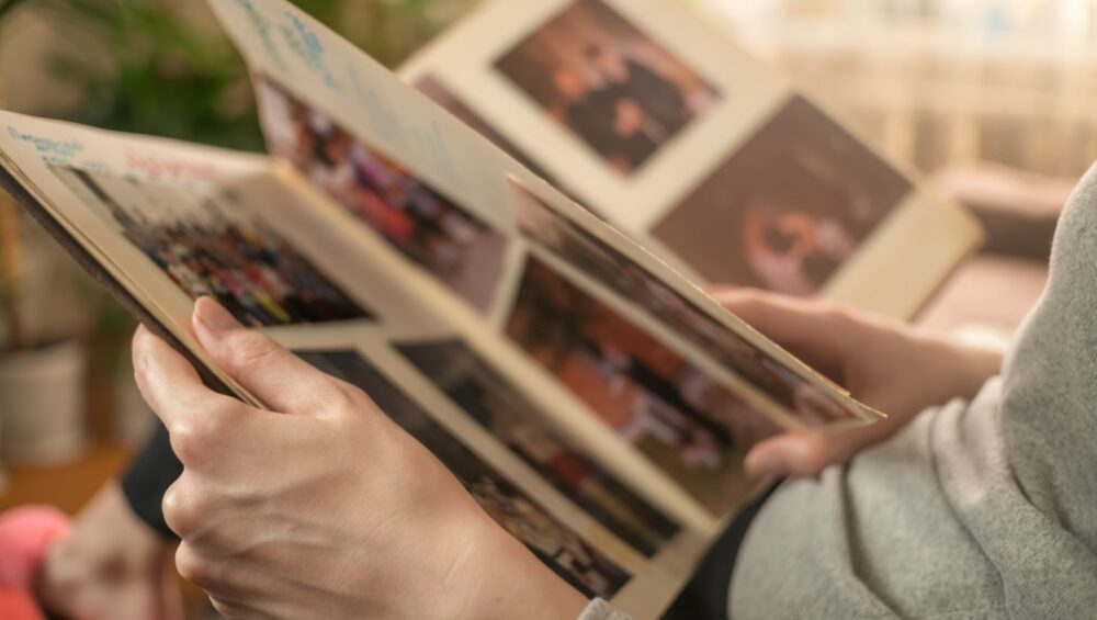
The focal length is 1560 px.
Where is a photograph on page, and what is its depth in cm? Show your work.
Location: (671, 312)
Edge pixels: (517, 203), (852, 420)
Span in the image = √((852 − 517)² + (420 − 203)²) = 399 px
Physical span ≈ 13.0 cm
Depth = focal length × physical span / span in the image = 1560 × 13.0 / 399 = 50.8 cm
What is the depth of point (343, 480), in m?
0.43
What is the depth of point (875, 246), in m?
0.62
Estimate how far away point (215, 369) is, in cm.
44.9
